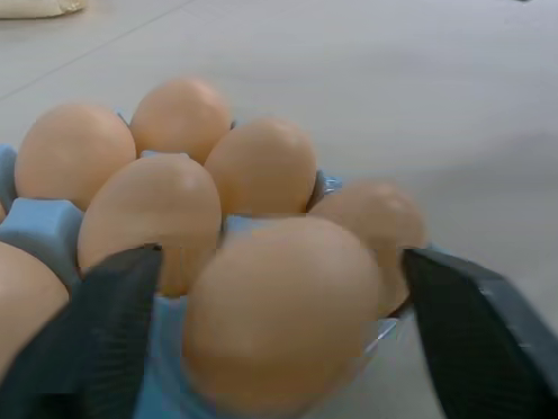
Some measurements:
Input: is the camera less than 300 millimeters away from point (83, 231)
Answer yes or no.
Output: yes
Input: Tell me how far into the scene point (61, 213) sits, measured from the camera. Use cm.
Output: It's roughly 14.2 centimeters from the lens.
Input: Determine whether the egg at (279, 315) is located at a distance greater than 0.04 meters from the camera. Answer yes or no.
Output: yes
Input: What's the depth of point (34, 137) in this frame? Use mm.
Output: About 161 millimeters from the camera.
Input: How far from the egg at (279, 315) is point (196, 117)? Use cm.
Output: It's about 12.0 centimeters.
